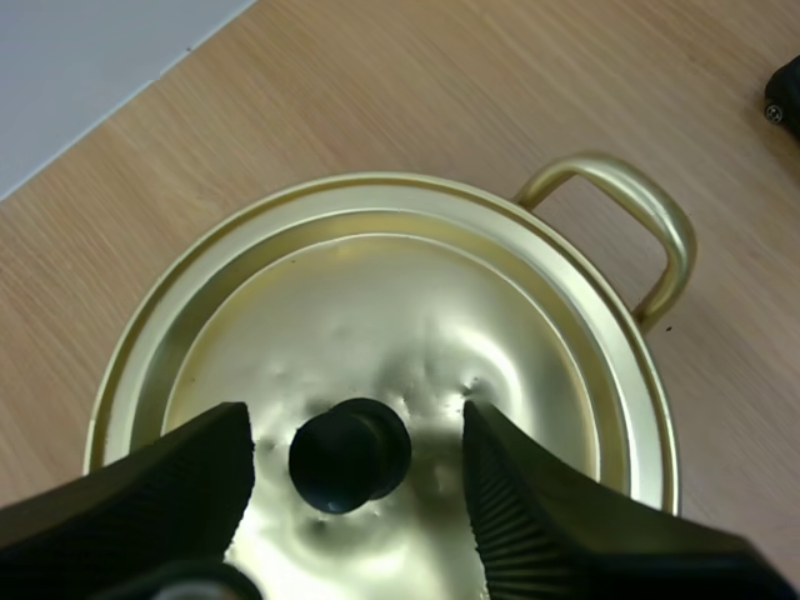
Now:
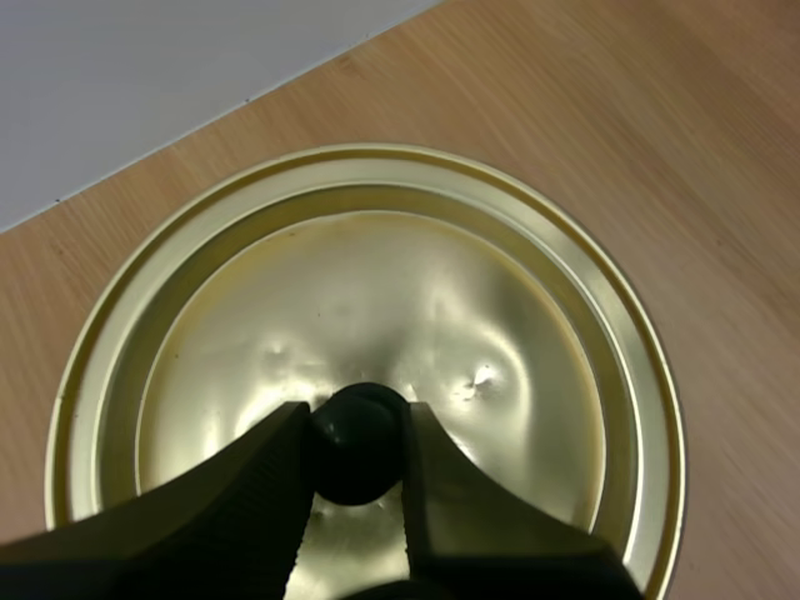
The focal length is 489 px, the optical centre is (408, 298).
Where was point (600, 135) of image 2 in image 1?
[644, 15]
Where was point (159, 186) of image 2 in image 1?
[101, 173]
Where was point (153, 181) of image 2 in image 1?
[93, 168]
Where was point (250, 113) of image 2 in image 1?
[195, 64]
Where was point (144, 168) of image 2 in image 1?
[80, 153]
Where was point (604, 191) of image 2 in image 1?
[658, 89]
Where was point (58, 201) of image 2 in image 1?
out of view
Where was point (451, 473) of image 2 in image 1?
on the gripper
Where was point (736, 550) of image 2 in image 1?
out of view
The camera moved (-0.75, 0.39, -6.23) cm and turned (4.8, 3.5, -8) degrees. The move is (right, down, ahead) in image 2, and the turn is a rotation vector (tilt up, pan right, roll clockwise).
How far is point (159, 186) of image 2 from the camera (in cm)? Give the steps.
Match in image 1: (101, 173)
Lens distortion: small
With the camera's turn undone = (101, 173) rotated by (-4.8, -3.5, 8) degrees = (83, 168)
Disparity in x = 83 - 159 = -76 px
Pixels from centre = 83 - 408 = -325 px
Depth = (focal length * move right - pixels from centre * move ahead) / disparity = (489 * (-0.75) - (-325) * (-6.23)) / (-76) = (-366.75 - 2024.75) / (-76) = -2391.5 / (-76) = 31.5 cm
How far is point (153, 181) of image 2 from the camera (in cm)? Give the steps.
Match in image 1: (93, 168)
Lens distortion: small
With the camera's turn undone = (93, 168) rotated by (-4.8, -3.5, 8) degrees = (76, 161)
Disparity in x = 76 - 153 = -77 px
Pixels from centre = 76 - 408 = -332 px
Depth = (focal length * move right - pixels from centre * move ahead) / disparity = (489 * (-0.75) - (-332) * (-6.23)) / (-77) = (-366.75 - 2068.36) / (-77) = -2435.11 / (-77) = 31.6 cm
